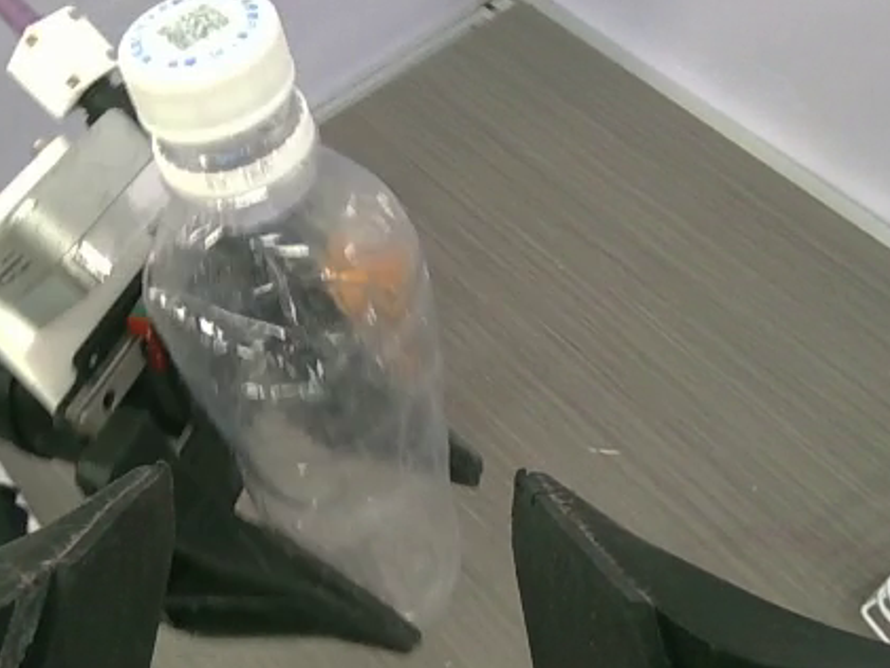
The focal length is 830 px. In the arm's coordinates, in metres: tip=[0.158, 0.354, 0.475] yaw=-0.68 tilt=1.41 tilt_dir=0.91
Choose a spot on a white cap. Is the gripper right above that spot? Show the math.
White cap: pixel (208, 66)
Going straight down, the gripper lands at: (374, 636)
Error right in the picture ≈ -0.017 m
Error up in the picture ≈ 0.052 m
Picture right, in the arm's axes = (cos(yaw), sin(yaw)) = (cos(-0.68), sin(-0.68)) = (0.778, -0.629)
Picture up, in the arm's axes = (-sin(yaw), cos(yaw)) = (0.629, 0.778)
Move = error right * picture right + error up * picture up = -0.017 * (0.778, -0.629) + 0.052 * (0.629, 0.778) = (0.019, 0.051) m
New position = tip + move = (0.158, 0.354) + (0.019, 0.051) = (0.177, 0.405) m
Length of the move = sqrt(0.019^2 + 0.051^2) = 0.054 m
Lined up (within 0.02 m)? 0.054 >= 0.02, so no
